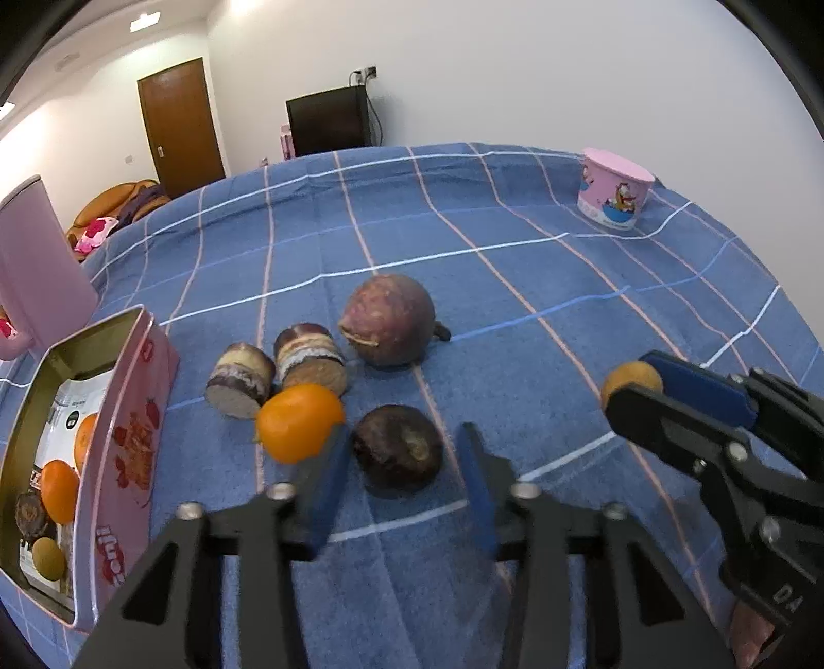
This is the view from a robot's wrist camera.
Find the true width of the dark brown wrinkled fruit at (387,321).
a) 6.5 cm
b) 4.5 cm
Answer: b
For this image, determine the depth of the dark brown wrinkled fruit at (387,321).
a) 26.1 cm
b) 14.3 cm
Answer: b
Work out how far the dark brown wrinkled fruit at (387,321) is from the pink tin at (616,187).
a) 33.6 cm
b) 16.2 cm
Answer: a
